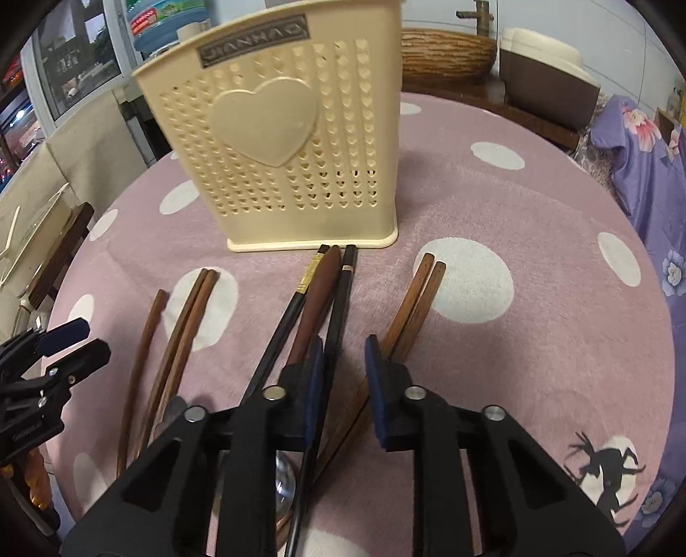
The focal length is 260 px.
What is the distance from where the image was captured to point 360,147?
0.12 meters

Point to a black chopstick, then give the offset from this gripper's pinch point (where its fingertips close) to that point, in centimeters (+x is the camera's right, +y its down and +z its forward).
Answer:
(343, 300), offset (-0.1, -2.2, 2.4)

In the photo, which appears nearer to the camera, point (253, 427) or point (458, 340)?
point (253, 427)

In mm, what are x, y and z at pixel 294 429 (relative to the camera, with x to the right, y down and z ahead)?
(-15, 45, 67)

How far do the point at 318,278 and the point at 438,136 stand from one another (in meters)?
0.25

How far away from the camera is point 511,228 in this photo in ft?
0.59

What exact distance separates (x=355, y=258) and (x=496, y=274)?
0.320 feet

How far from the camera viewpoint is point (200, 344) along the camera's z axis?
0.494 ft

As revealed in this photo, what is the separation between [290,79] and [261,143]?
39 millimetres

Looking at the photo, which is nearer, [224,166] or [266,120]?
[266,120]

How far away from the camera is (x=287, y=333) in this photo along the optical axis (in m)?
0.15

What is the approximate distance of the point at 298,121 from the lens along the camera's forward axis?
0.11 metres

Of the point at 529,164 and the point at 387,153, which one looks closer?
the point at 387,153

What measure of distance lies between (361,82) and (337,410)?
156 millimetres

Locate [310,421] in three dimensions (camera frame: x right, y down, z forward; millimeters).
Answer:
(-10, 45, 72)

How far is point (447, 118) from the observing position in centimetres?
32.1

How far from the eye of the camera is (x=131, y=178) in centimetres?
70.3

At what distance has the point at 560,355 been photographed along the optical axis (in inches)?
4.56
